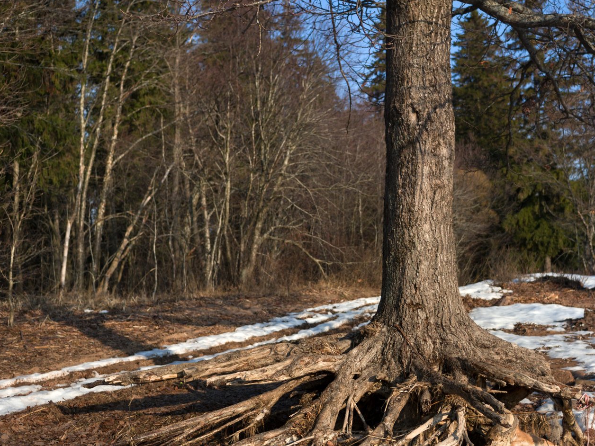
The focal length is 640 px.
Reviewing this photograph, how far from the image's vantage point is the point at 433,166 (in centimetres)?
531

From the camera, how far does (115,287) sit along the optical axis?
19.0m

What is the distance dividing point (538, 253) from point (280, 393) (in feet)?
79.2

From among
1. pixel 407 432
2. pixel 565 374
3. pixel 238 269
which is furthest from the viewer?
pixel 238 269

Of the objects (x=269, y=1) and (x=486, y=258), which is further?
(x=486, y=258)

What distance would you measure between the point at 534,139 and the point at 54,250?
16.4m

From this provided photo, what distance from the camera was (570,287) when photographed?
1397cm

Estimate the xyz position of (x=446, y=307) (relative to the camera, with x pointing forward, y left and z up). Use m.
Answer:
(5.30, -1.25, -0.71)

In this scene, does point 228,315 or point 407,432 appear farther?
point 228,315

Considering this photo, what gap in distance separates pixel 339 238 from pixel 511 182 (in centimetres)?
876

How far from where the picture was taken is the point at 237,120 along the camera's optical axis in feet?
63.3

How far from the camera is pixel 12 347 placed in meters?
9.51

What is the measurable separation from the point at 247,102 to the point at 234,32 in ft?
6.48

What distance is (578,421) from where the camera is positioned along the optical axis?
5.01 meters

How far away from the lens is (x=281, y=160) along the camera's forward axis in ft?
62.8

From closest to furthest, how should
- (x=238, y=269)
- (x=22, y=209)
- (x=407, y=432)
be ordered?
(x=407, y=432) < (x=22, y=209) < (x=238, y=269)

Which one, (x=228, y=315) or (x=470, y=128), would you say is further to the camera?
(x=470, y=128)

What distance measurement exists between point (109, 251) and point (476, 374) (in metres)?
19.8

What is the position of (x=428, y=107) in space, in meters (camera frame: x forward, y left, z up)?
(5.32, -1.10, 0.97)

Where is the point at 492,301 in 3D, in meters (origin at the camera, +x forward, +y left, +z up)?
(12.11, -3.78, -1.52)

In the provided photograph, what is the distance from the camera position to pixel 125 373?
5222 mm

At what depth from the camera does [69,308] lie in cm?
1277

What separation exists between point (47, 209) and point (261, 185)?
6237 millimetres
